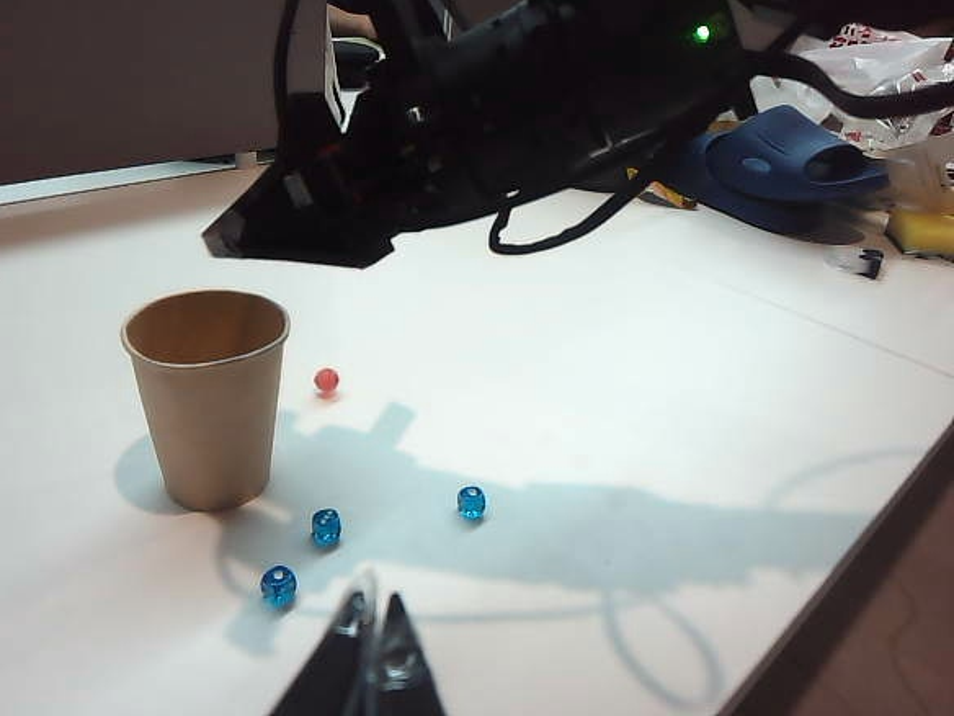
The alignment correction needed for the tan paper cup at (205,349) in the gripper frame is 0.120 m to the left and 0.121 m down.
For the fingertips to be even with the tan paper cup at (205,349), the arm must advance 0.270 m.
